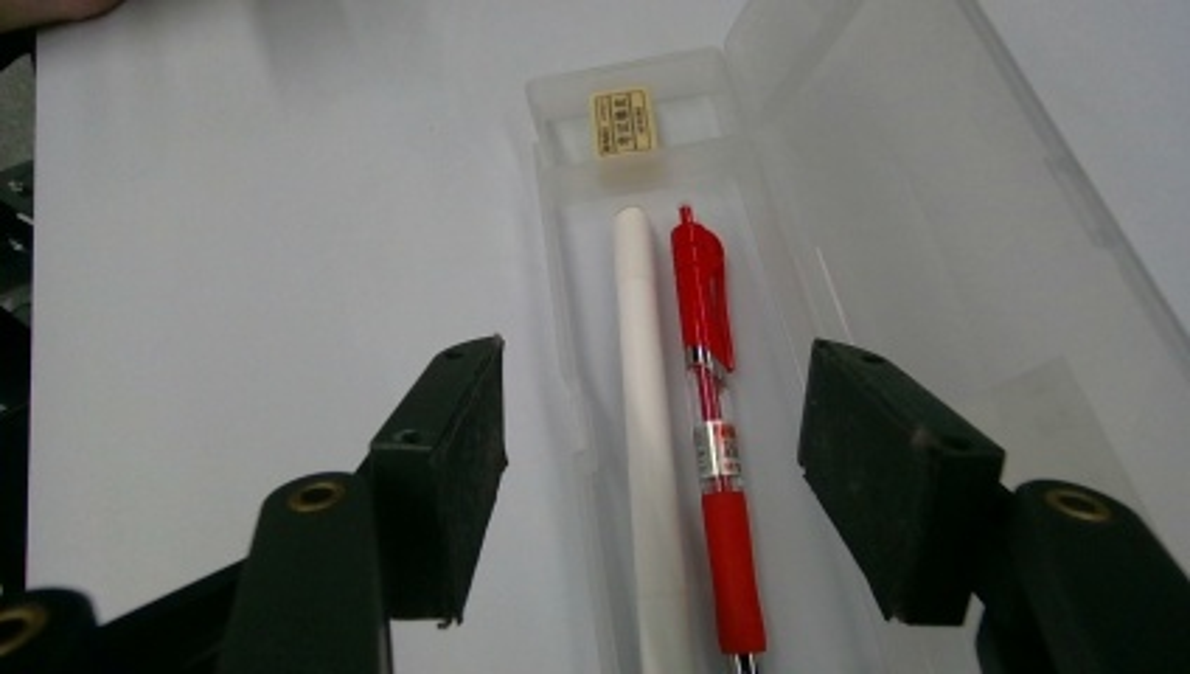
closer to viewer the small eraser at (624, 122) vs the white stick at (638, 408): white stick
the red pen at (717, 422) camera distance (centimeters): 16.9
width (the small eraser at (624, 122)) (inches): 0.8
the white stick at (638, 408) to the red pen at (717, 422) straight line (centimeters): 2.4
